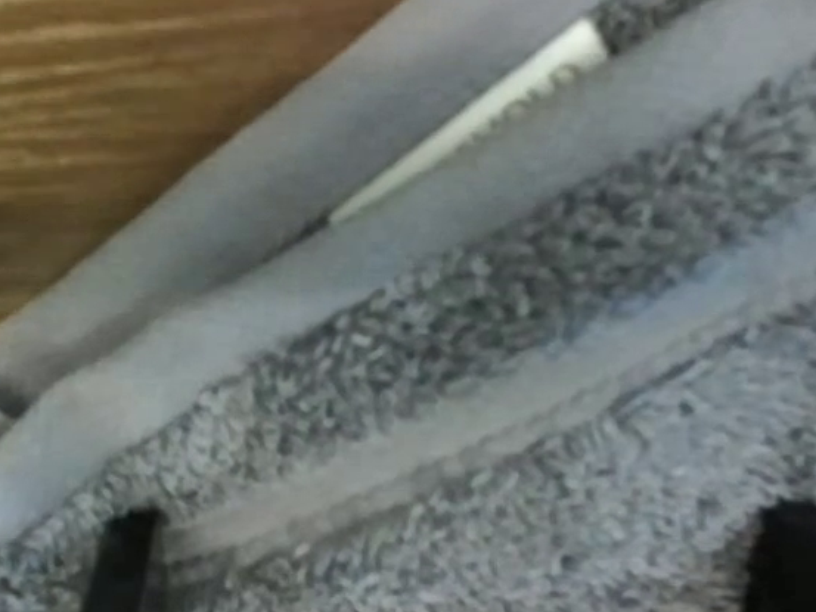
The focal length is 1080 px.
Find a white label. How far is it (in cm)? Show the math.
Location: (574, 52)
Endpoints: (329, 215), (600, 34)
Apparent size = √((600 - 329)² + (215 - 34)²) = 326 px
Physical size ≈ 4.2 cm
Depth = focal length · physical size / apparent size = 1080 · 4.2 / 326 = 13.9 cm
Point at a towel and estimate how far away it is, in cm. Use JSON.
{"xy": [765, 283], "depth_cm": 14.6}
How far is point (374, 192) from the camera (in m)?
0.15
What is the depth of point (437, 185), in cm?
14.2
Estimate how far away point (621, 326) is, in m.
0.15
